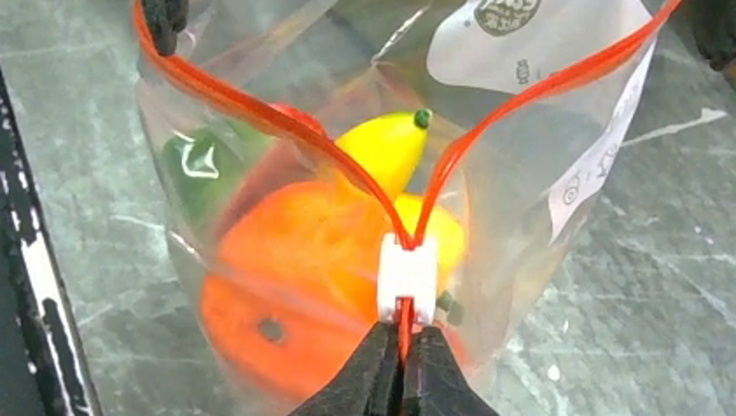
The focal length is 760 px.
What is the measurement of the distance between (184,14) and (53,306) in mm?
297

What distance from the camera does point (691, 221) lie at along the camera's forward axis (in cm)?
46.9

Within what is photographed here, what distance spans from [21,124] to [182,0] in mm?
332

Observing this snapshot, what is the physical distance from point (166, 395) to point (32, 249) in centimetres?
9.8

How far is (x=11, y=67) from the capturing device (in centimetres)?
41.9

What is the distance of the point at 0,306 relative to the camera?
0.368 metres

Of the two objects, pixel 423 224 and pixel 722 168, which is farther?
pixel 722 168

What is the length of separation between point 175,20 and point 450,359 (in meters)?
0.065

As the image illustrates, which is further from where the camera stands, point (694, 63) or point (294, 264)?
point (694, 63)

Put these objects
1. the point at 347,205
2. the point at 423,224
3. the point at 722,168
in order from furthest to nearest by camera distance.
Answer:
the point at 722,168
the point at 347,205
the point at 423,224

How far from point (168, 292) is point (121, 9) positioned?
17.0 centimetres

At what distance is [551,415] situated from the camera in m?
0.400

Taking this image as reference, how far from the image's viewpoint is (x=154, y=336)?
377 millimetres

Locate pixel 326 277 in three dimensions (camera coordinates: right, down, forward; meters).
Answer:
(-0.009, 0.016, 0.175)

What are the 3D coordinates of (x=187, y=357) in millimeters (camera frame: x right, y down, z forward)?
(-87, 73, 375)

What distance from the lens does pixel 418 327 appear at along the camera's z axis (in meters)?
0.134

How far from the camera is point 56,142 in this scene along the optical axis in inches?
16.02

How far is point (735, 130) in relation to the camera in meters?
0.507

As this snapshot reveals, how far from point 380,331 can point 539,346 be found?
0.986 ft

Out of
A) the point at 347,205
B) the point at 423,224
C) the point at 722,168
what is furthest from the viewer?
the point at 722,168

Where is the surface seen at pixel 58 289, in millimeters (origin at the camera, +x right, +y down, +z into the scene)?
(-148, 40, 378)

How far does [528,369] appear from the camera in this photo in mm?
407
